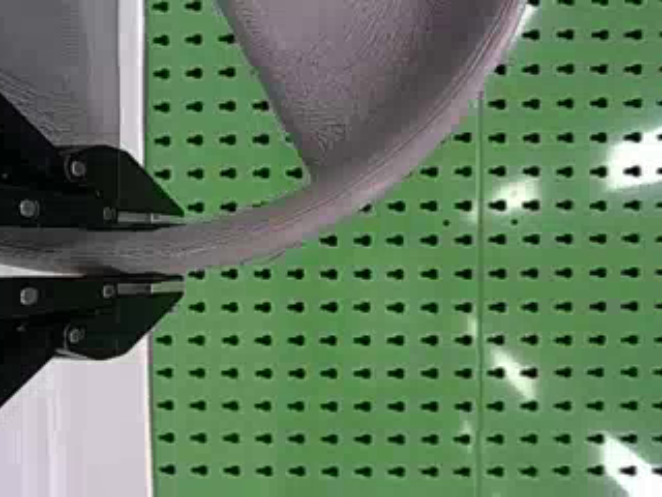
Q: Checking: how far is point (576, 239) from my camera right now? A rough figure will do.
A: 568 millimeters
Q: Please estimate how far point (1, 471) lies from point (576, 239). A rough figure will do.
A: 675 millimeters
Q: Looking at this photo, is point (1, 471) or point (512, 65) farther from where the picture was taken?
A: point (512, 65)
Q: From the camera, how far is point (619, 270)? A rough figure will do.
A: 562 millimeters
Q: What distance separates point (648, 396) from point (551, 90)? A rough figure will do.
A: 428 millimeters
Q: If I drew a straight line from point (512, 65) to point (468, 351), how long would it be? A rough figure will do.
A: 385 millimeters
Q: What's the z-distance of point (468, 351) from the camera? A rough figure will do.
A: 585 millimeters
